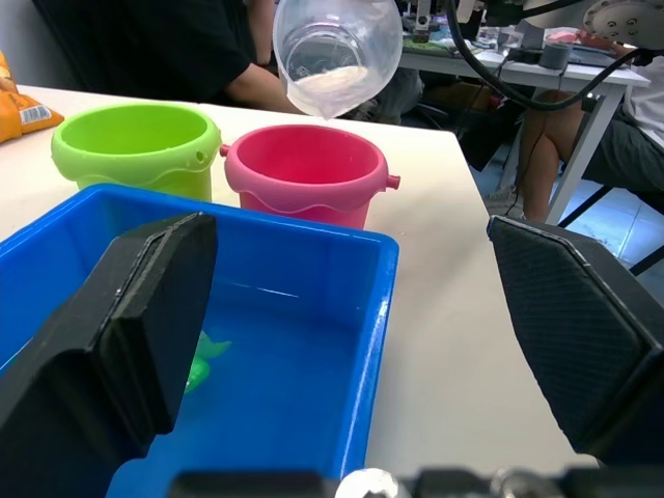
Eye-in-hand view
Operator: distance camera the spot at pixel [238, 91]
Report lengths in inches. Return JSON.
Robot: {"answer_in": 36.0}
Operator: How far away does the spot at pixel [140, 446] sit from the point where this was shot? Report lengths in inches. Return JSON.
Robot: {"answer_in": 2.6}
Operator: Depth of the spot at pixel [326, 351] from the viewer? Report lengths in inches. Return JSON.
Robot: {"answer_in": 9.9}
